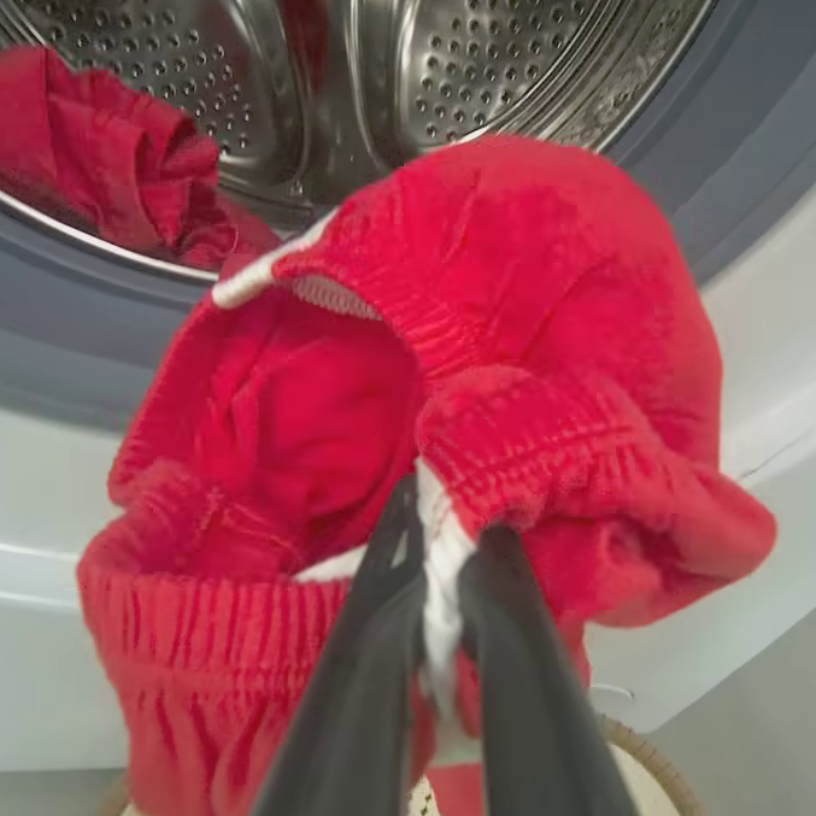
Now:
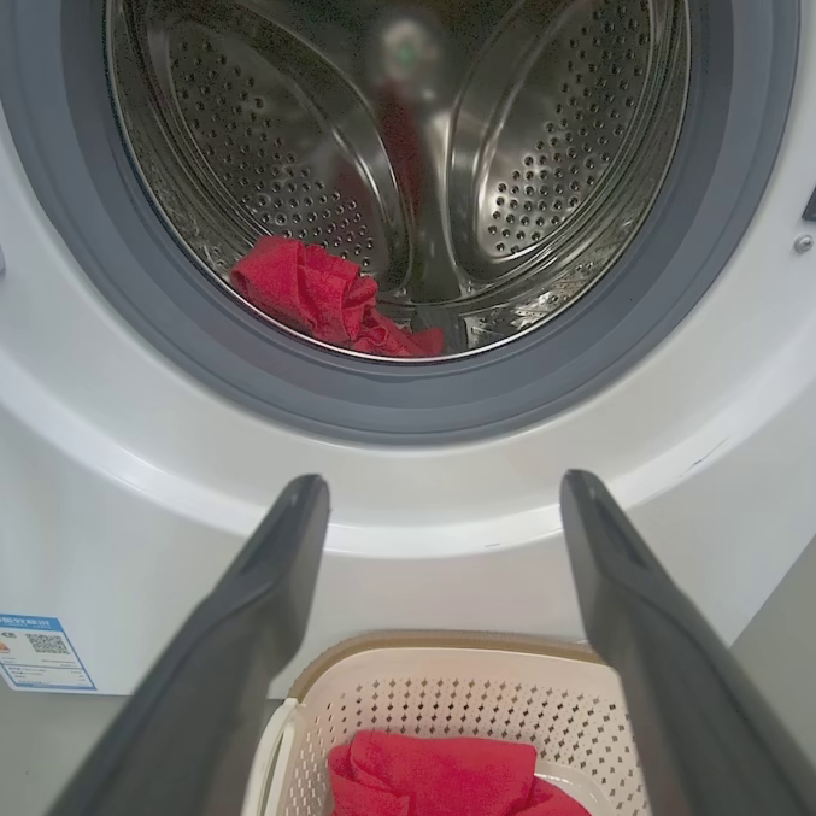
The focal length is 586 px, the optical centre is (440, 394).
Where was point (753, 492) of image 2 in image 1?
[815, 508]
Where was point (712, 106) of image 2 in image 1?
out of view
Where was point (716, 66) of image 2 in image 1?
out of view
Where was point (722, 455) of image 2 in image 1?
[791, 458]
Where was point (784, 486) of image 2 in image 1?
out of view
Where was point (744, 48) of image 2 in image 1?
out of view
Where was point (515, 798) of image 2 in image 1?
out of view
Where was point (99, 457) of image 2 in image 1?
out of view
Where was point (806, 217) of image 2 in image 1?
out of view
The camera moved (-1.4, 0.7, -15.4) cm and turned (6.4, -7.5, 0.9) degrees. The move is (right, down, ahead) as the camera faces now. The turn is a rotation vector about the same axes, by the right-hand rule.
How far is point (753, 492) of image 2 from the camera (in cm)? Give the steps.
Match in image 1: (815, 508)
Lens distortion: small
Without the rotation = (815, 508) rotated by (-6.4, 7.5, -0.9) degrees = (950, 586)
Shift in x = 950 - 753 = 197 px
Pixels from centre = 950 - 440 = 510 px
Depth = (focal length × move right - pixels from centre × move ahead) / shift = (586 × (-1.4) - 510 × (-15.4)) / 197 = (-820.4 - (-7854)) / 197 = 7033.6 / 197 = 35.7 cm
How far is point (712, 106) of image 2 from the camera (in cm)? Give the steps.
Match in image 1: out of view, so can't triangulate
Depth by eye ≈ 25.0 cm
